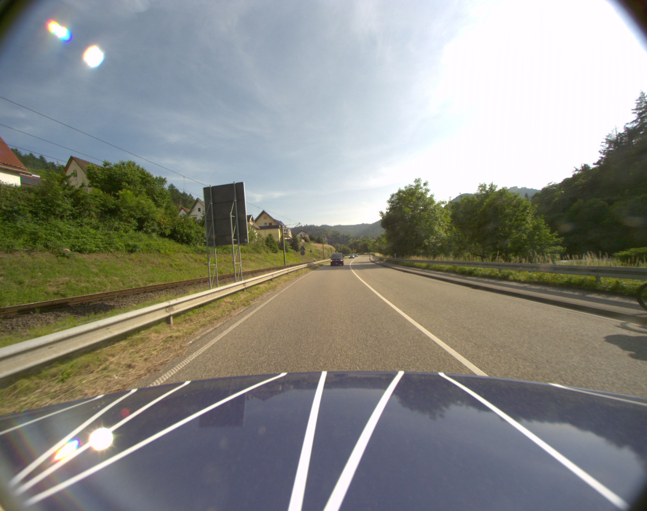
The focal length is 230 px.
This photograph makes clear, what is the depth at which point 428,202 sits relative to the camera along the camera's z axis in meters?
29.9

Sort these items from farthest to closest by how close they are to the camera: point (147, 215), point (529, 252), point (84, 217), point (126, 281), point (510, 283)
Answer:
point (529, 252) → point (147, 215) → point (84, 217) → point (126, 281) → point (510, 283)

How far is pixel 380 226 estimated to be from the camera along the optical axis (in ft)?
116

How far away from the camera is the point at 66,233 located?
53.3 ft

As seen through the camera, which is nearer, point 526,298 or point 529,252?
point 526,298

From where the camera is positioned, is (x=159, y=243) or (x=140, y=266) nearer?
(x=140, y=266)

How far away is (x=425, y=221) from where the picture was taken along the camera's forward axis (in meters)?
30.6

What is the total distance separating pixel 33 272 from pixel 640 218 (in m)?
95.5

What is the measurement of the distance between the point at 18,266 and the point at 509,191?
161 feet

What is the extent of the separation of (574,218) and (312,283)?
294ft

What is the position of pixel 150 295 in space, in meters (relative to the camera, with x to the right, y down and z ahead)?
(-8.62, 1.83, 11.27)

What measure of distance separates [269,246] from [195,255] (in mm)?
22804

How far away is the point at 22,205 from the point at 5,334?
47.5 feet

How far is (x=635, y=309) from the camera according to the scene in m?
5.00

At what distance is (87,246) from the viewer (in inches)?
665

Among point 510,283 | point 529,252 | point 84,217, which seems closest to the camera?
point 510,283

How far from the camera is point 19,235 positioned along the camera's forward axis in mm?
14109

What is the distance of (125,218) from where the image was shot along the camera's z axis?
70.1ft

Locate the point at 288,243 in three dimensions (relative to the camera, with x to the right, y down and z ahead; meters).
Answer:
(-11.17, -4.39, 70.41)

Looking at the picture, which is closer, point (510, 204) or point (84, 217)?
point (84, 217)

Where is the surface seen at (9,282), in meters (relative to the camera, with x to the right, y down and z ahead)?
(-15.84, 1.24, 11.40)

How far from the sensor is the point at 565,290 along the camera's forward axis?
7.70 meters

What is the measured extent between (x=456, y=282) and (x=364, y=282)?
4965 millimetres
